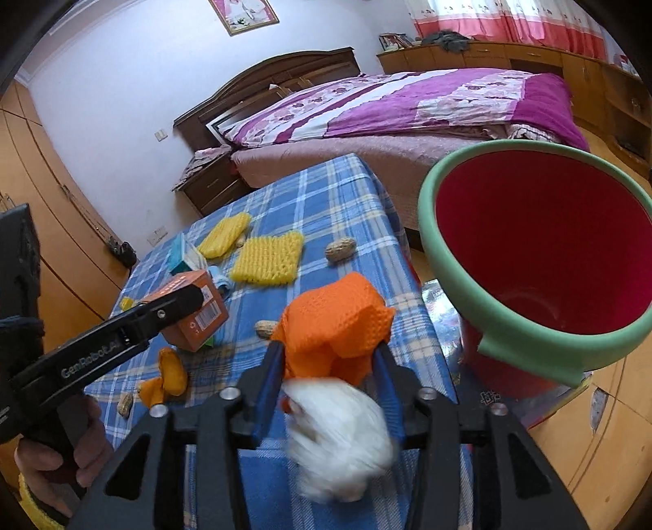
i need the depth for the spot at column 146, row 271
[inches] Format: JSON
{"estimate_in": 17.3}
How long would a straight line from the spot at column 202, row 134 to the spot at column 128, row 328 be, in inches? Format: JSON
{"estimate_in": 84.1}
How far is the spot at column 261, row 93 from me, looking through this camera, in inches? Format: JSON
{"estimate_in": 65.5}
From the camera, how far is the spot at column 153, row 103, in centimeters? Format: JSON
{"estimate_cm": 120.7}
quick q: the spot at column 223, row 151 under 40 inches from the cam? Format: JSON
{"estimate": false}
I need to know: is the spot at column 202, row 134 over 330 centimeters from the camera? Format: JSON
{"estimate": false}
